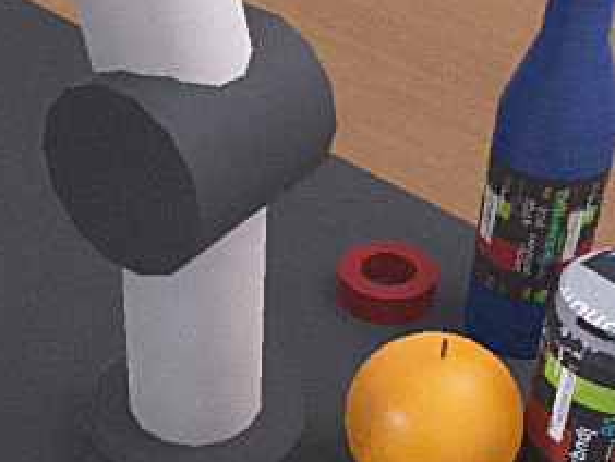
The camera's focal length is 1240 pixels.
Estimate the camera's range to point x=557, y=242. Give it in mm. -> 641
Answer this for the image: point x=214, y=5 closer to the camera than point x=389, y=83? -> yes
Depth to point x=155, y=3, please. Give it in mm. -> 457
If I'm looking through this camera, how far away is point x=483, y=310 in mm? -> 680
